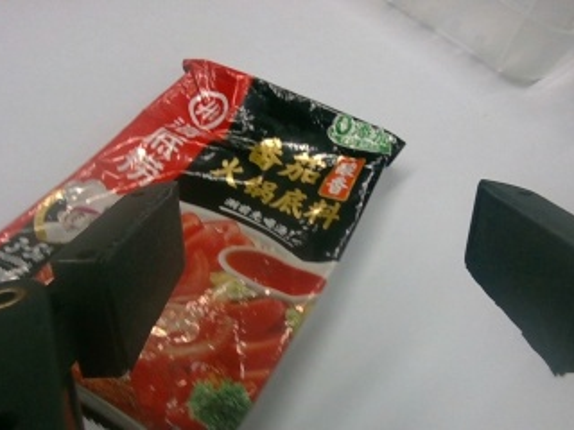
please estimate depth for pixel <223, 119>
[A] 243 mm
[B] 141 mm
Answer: A
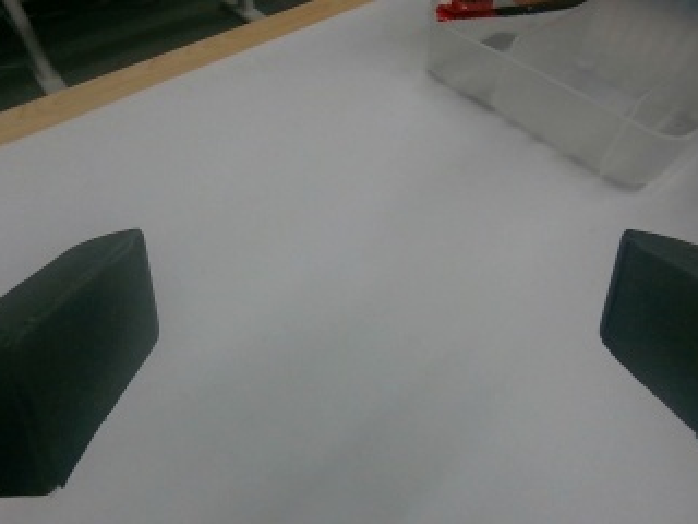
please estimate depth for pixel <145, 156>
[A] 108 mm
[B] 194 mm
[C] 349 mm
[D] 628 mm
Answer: C
